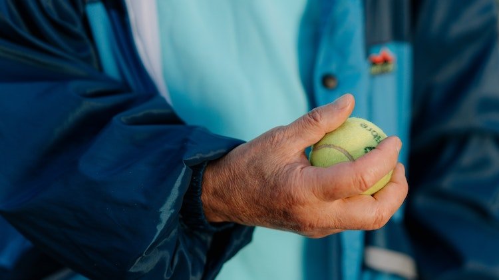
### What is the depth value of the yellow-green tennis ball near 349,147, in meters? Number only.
0.603

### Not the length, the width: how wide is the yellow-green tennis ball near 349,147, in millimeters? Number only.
64

